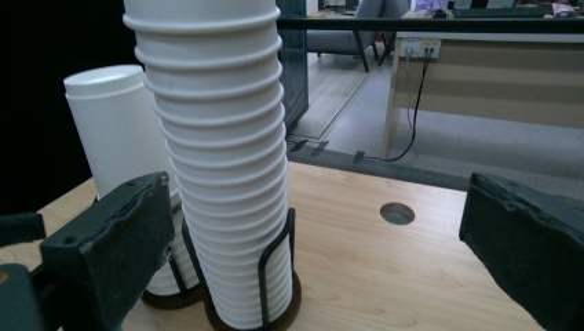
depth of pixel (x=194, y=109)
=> 170 millimetres.
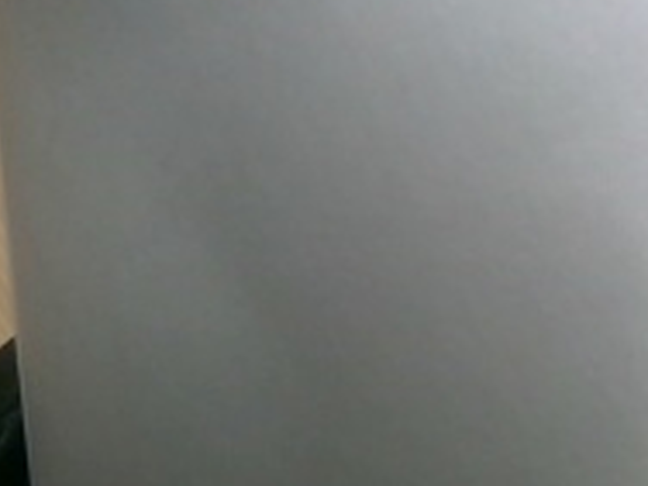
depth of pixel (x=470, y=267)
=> 45 millimetres.
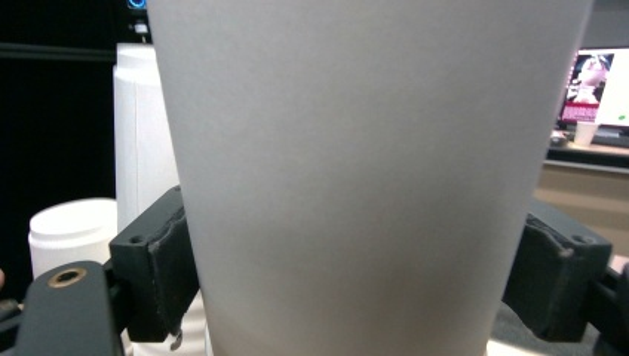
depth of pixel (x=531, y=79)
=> 41 millimetres.
